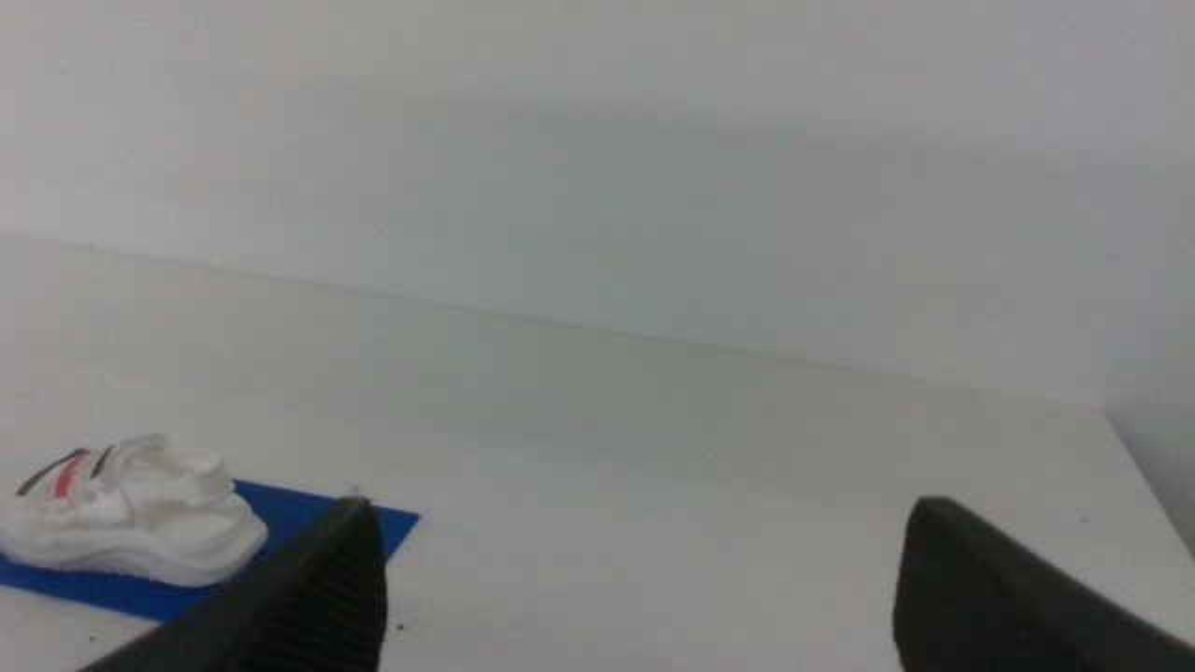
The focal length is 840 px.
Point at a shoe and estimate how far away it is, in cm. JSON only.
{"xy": [127, 512], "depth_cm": 36.6}
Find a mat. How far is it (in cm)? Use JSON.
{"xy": [284, 508], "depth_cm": 43.0}
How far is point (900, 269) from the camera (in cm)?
60.2
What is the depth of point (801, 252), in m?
0.611
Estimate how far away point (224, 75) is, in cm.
65.0
